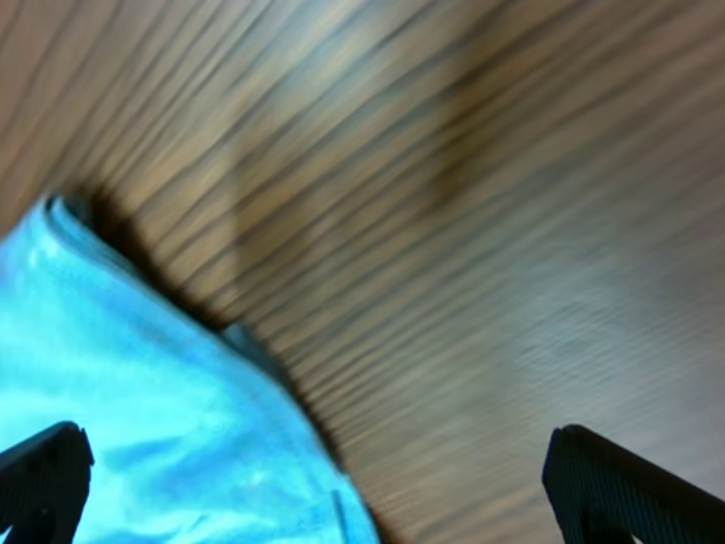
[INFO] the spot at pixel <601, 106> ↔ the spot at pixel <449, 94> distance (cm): 4
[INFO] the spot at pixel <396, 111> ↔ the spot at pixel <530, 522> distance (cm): 16
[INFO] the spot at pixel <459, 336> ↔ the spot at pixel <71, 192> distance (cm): 13
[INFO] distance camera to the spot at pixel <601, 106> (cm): 13
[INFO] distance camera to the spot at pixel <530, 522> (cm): 19
